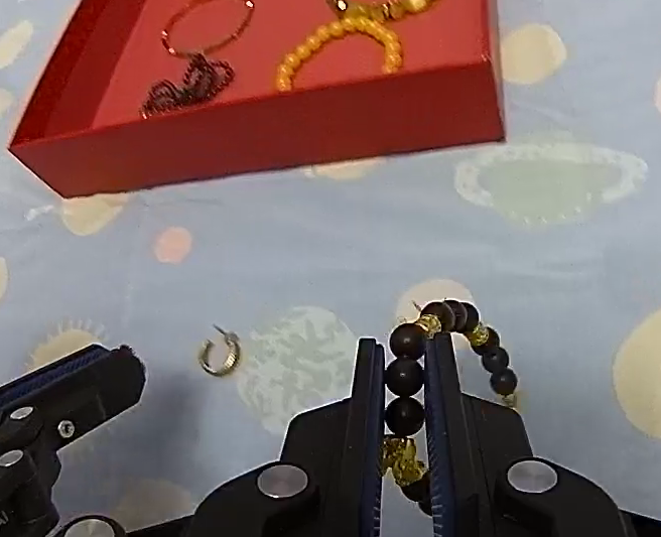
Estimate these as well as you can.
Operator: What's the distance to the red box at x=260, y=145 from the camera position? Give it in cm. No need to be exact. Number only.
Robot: 26
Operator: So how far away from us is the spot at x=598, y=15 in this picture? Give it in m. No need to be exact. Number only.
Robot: 0.25
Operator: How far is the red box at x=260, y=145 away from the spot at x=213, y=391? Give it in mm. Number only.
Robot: 103
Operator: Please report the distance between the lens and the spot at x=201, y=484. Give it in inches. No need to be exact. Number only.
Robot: 9
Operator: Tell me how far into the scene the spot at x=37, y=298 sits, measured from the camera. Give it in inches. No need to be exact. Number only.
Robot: 12
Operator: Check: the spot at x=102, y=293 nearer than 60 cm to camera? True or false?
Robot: True
